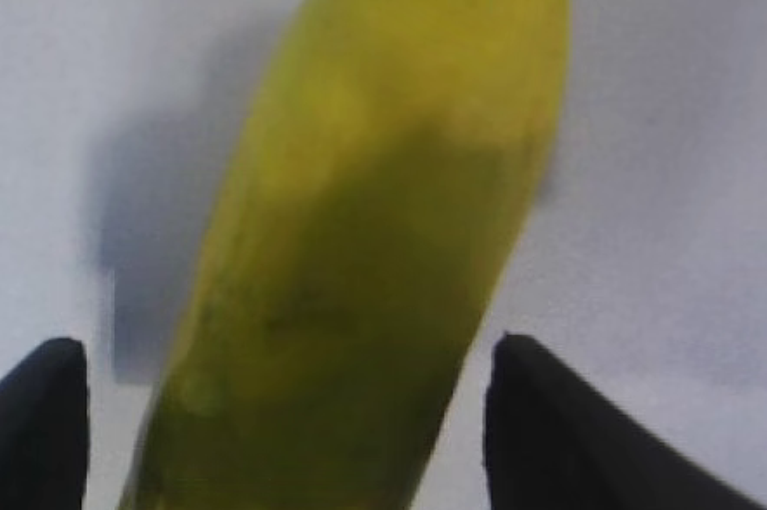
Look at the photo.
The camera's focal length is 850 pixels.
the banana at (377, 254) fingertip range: 4.0 cm
